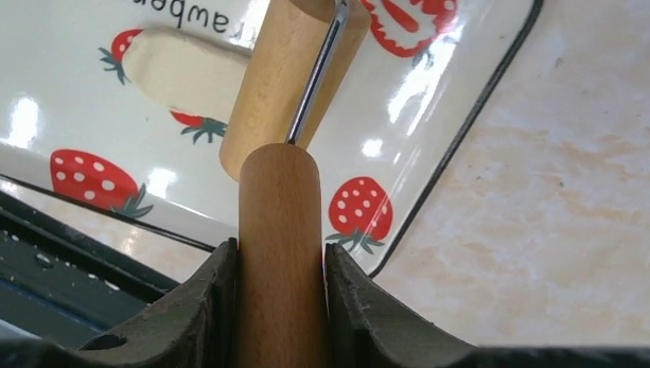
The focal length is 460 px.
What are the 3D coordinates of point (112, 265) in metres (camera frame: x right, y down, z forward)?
(-0.186, 0.071, 0.389)

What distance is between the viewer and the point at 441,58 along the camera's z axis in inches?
10.40

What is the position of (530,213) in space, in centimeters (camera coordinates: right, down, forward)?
(13.9, 2.0, 32.0)

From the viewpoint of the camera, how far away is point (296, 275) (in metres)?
0.118

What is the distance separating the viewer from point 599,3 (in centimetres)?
24.6

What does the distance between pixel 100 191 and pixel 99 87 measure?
0.084m

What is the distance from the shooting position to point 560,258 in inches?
13.29

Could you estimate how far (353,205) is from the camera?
323mm

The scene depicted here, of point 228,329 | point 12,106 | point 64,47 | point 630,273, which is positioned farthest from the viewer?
point 630,273

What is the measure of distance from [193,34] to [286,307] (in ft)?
0.682

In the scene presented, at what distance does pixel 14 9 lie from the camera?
0.267m

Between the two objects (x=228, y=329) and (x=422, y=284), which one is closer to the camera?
(x=228, y=329)

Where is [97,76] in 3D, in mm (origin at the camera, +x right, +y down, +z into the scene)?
(-147, -69, 286)

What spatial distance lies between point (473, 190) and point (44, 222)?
338 mm

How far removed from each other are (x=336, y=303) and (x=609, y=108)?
0.815 feet

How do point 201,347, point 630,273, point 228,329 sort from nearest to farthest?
point 201,347
point 228,329
point 630,273

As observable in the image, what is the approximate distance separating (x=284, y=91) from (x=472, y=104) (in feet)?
0.472

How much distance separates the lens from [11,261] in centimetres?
38.7

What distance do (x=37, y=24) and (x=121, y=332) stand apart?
271 millimetres

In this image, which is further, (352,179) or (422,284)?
(422,284)

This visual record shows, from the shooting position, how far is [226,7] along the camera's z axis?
25.7 centimetres

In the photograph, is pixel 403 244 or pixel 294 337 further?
pixel 403 244

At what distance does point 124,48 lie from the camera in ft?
0.900
